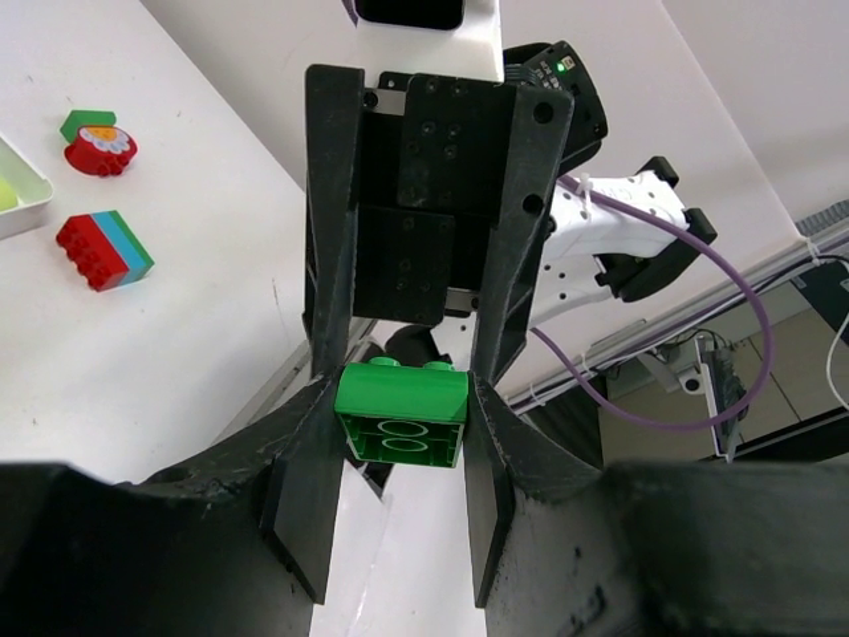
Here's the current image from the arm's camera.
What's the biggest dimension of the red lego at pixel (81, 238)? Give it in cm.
6.8 centimeters

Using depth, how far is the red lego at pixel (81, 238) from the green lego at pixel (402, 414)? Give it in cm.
45.6 centimeters

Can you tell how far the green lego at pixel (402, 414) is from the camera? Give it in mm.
124 millimeters

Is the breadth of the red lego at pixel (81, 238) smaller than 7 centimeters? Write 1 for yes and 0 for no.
1

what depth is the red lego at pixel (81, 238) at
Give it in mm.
456 millimeters

